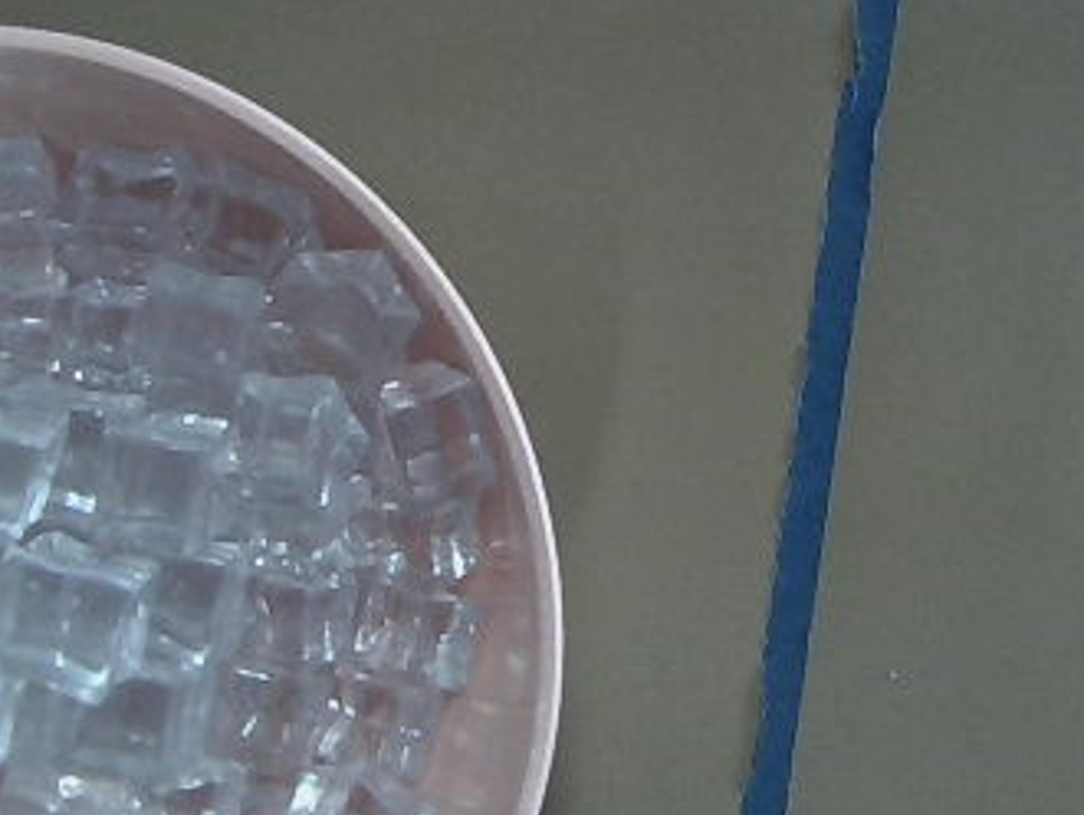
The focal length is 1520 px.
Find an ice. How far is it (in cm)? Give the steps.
Pixel: (64, 632)
Edges: (42, 682), (91, 549)
Size in pixels = sqrt((91 - 42)**2 + (682 - 549)**2) = 142 px
Real size ~ 2.7 cm
Depth = focal length * real size / size in pixels = 1520 * 2.7 / 142 = 28.9 cm
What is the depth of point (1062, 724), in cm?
34.3
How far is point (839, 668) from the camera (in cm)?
34.4
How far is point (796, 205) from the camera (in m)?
0.344
